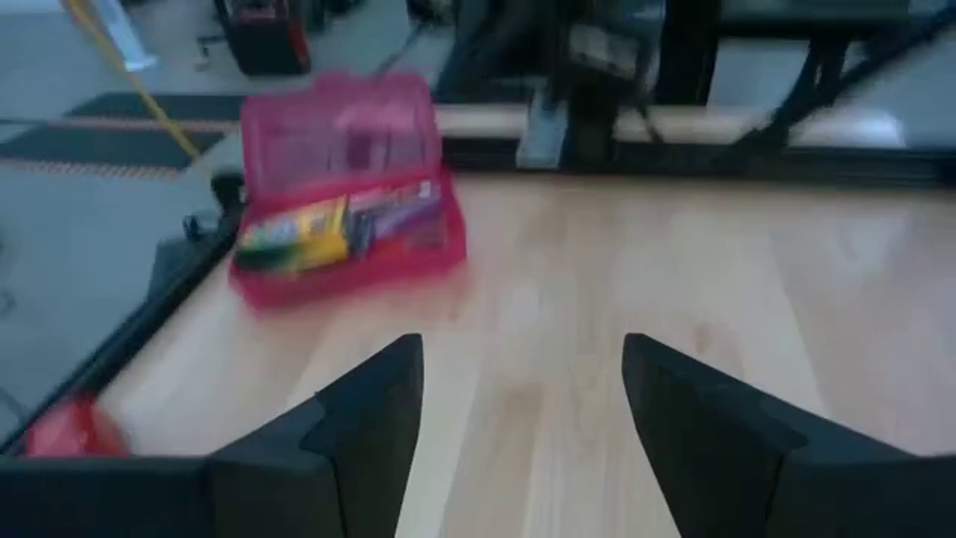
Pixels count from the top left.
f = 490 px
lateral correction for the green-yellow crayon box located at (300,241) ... Left
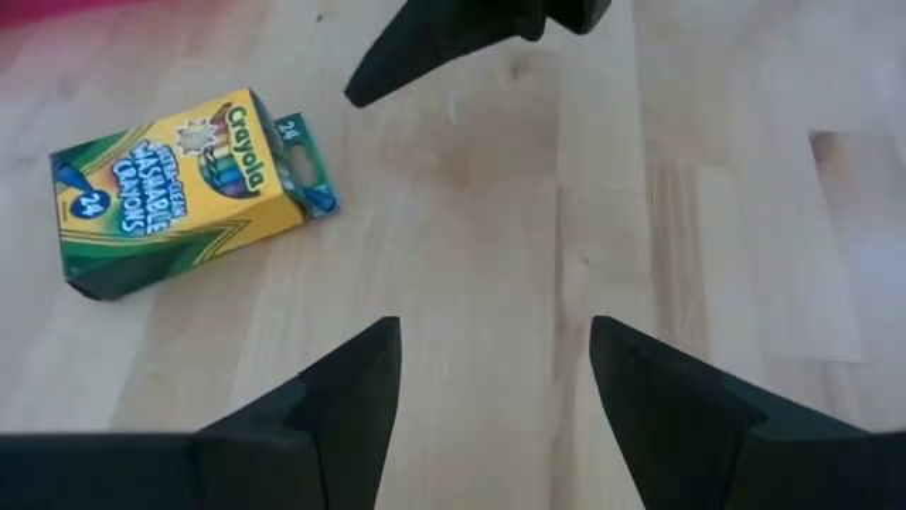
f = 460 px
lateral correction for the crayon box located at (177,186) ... Left
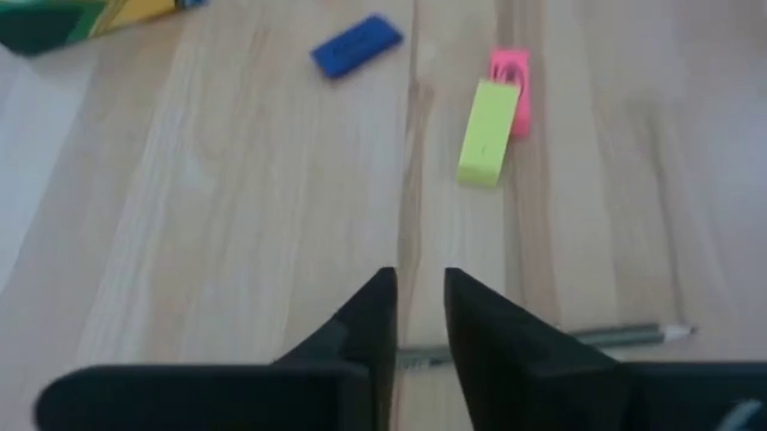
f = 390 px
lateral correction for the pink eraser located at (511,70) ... Right
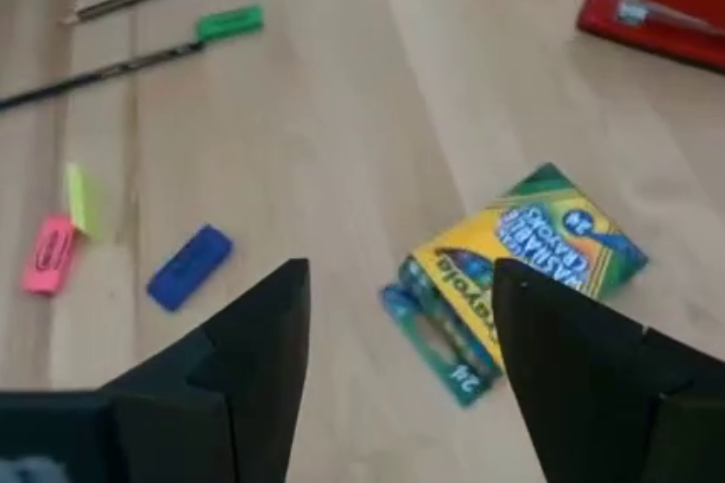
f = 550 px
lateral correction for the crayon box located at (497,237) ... Right
